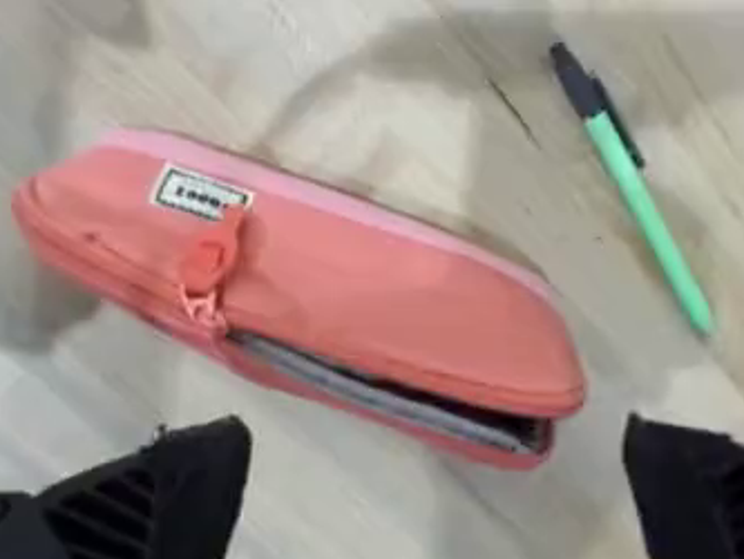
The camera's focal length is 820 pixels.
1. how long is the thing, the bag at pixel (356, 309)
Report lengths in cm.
It's about 22.6 cm long.
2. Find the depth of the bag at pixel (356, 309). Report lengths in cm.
Around 30.4 cm.
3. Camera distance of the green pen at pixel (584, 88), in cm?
About 34.0 cm.
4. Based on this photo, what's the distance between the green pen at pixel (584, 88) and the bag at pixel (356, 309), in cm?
Around 13.7 cm, point to point.
